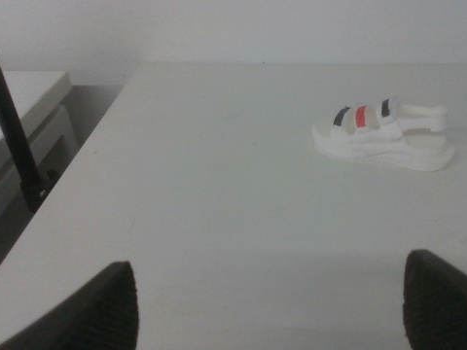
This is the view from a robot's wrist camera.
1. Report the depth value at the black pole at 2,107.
Seen from the camera, the black pole at 2,107 lies at a depth of 0.414 m.
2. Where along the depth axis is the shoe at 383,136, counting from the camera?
Relative to the camera, the shoe at 383,136 sits at a depth of 0.414 m.
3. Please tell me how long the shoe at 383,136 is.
Taking its longest dimension, the shoe at 383,136 measures about 0.107 m.
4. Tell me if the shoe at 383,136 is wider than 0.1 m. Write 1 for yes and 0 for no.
0
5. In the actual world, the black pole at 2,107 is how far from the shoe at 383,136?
The straight-line distance between the black pole at 2,107 and the shoe at 383,136 is 0.359 m.
